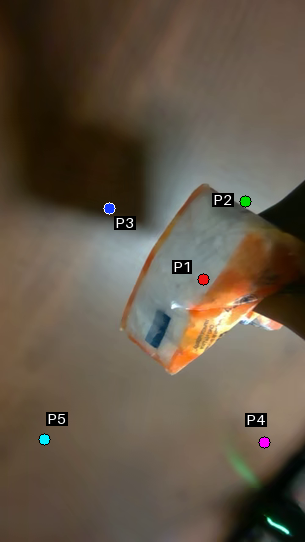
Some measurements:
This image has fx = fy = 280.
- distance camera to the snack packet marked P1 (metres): 0.072
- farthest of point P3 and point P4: point P4
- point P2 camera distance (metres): 0.168
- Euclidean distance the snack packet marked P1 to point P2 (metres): 0.115
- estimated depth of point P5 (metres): 0.188
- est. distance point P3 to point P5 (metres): 0.164
